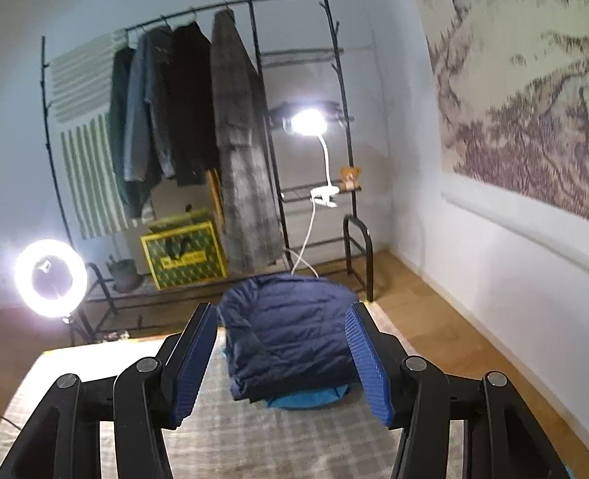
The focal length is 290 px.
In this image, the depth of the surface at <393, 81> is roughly 131.9 centimeters.
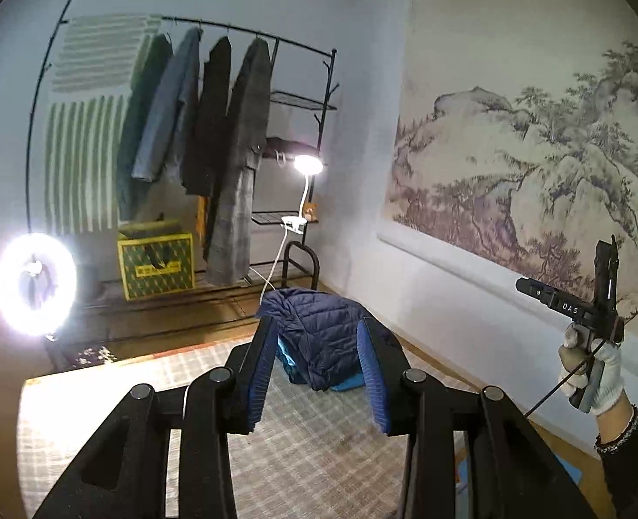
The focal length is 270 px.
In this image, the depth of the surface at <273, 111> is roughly 150.9 centimeters.
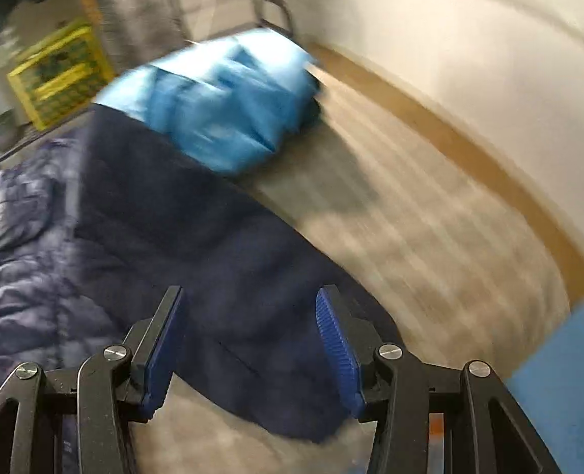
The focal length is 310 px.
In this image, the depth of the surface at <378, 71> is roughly 117.9 centimeters.
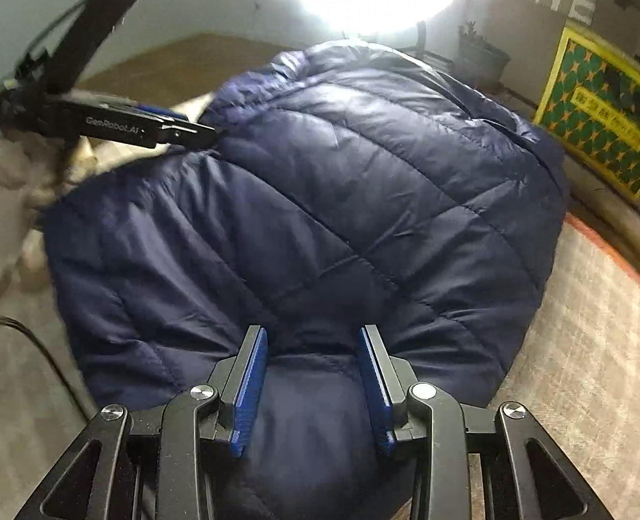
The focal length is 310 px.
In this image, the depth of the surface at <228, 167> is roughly 18.6 centimeters.
